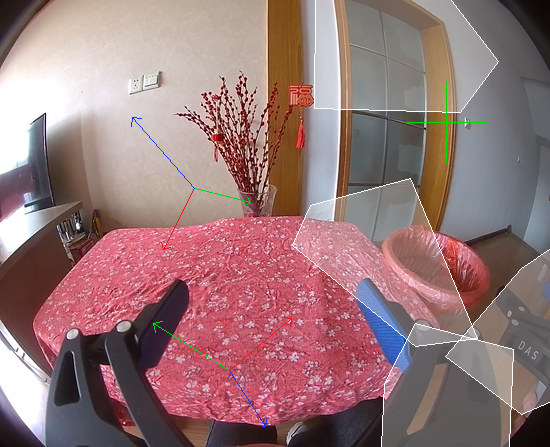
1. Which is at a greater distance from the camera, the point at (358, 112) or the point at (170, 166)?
the point at (358, 112)
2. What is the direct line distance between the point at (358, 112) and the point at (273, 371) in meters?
approximately 1.469 metres
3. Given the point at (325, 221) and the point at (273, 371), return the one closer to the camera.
the point at (273, 371)
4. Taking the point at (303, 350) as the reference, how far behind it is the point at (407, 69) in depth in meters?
approximately 0.830 metres
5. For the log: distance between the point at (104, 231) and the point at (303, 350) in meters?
approximately 1.278 metres
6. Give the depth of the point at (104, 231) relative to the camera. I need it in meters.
approximately 0.959 metres
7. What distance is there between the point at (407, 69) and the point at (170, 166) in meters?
approximately 1.793 metres
